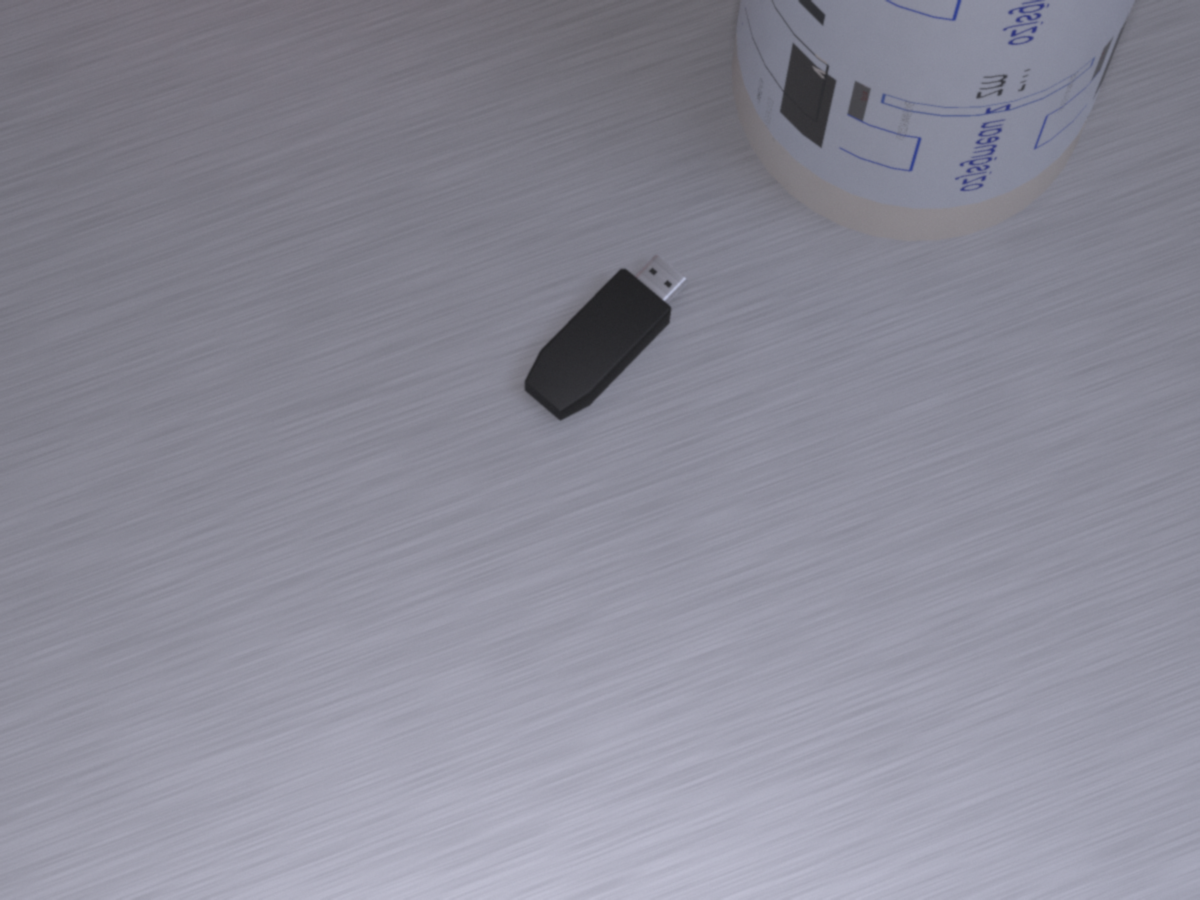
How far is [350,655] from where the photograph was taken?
56.8cm

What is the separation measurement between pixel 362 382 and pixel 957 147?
0.117 meters

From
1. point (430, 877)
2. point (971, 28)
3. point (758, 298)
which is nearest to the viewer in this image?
point (971, 28)

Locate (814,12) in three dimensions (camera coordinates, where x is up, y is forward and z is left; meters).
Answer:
(0.073, 0.536, -0.036)

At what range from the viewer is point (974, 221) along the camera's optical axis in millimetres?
593

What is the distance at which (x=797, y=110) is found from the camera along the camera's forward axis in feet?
1.871

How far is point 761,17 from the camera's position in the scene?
0.562m

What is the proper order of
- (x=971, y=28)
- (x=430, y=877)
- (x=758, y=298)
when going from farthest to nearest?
(x=758, y=298) > (x=430, y=877) > (x=971, y=28)

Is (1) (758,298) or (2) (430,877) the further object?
(1) (758,298)

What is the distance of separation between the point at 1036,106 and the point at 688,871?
0.146 m

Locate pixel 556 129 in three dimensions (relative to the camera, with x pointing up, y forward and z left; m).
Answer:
(0.061, 0.604, 0.008)

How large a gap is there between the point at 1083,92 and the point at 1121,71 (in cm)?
5.2

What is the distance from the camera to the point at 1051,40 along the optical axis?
0.527m

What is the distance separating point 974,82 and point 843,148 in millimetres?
40

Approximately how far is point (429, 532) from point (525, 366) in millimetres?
37

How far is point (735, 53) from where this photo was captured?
600mm

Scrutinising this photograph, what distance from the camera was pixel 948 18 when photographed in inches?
20.27

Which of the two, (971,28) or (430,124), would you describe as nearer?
(971,28)

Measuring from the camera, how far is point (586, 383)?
0.579 meters

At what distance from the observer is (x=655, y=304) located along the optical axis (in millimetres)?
584

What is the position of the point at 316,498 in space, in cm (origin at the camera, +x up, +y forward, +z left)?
(-0.9, 57.7, 5.1)

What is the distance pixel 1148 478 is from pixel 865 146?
8.2 centimetres
